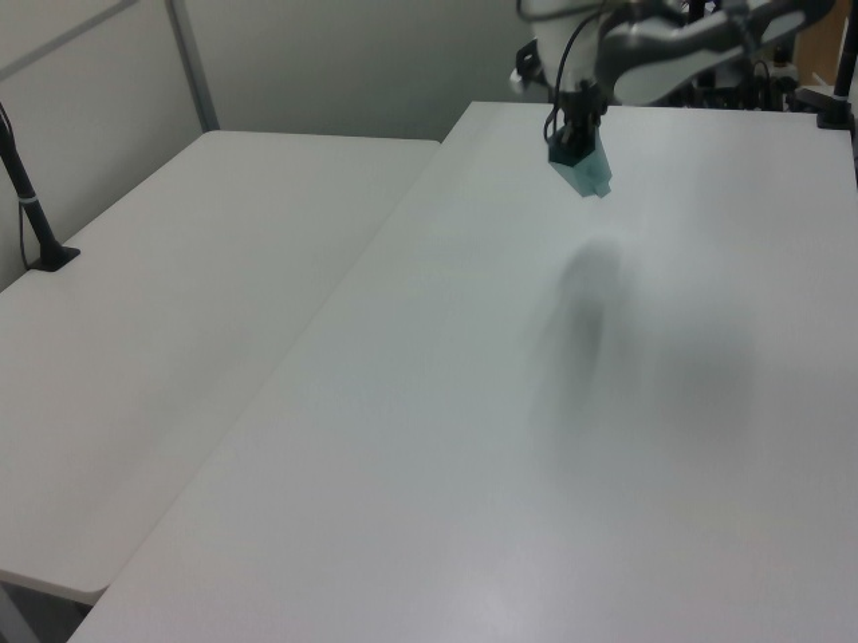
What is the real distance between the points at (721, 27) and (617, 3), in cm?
13.2
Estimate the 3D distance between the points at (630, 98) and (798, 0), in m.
0.196
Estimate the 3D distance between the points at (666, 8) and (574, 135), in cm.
26.8
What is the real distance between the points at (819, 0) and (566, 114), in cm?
37.4
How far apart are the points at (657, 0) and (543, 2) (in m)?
0.129
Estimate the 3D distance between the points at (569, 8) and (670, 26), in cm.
12.0
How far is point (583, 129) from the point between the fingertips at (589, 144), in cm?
6.9
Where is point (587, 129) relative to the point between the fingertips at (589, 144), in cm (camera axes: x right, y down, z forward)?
-1.6, -0.6, -7.2
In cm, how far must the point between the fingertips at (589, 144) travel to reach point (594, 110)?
8.3
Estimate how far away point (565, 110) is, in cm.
114.4
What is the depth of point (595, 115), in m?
1.196
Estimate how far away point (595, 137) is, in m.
1.245
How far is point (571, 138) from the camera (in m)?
1.164
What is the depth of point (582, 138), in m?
1.205
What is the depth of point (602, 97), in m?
1.122
